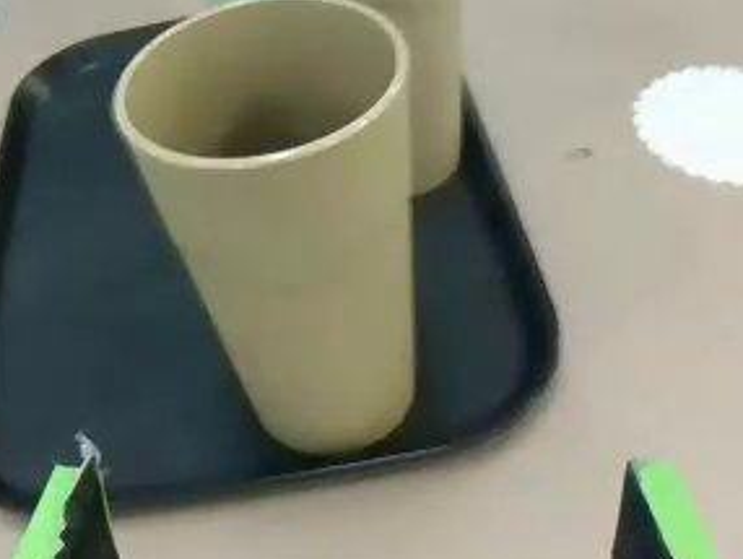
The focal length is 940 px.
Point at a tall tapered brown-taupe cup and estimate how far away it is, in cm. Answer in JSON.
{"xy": [258, 115], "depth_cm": 31.9}
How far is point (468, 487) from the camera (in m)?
0.341
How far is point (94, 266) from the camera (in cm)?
44.9
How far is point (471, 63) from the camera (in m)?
0.529
